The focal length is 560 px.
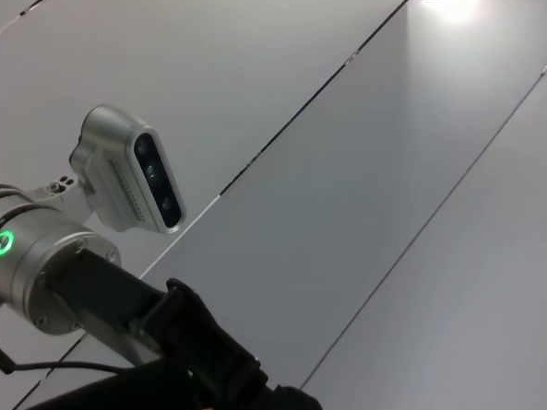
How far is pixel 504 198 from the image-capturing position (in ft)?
2.52

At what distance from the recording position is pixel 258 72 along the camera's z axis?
1031 mm

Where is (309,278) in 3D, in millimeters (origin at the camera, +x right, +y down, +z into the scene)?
(53, 110, 827)

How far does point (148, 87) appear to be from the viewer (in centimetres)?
91.2

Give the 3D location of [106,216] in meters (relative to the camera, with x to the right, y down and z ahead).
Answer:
(-0.103, 0.007, 0.348)

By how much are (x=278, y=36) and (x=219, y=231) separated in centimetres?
38.0

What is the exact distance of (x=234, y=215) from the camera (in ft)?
3.28

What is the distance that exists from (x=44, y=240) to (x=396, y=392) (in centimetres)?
48.3

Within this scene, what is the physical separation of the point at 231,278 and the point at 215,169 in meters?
0.22

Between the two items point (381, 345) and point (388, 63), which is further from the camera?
point (388, 63)

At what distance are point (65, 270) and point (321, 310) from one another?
1.742ft

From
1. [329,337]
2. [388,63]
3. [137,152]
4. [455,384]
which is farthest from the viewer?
[388,63]

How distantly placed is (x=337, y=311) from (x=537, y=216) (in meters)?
0.29

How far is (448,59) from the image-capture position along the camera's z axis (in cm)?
103.3

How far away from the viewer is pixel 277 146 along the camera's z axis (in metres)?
1.09

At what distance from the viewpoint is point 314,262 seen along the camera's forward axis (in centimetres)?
84.4

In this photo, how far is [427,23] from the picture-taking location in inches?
45.23

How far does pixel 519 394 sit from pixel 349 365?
0.20 meters

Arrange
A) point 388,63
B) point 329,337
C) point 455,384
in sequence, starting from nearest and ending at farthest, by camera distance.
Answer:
point 455,384, point 329,337, point 388,63

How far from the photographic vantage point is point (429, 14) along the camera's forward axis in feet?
3.83

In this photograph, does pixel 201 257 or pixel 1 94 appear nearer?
pixel 1 94

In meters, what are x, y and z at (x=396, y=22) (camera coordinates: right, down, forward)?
(0.265, -0.395, 1.210)

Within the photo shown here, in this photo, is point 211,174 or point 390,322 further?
point 211,174
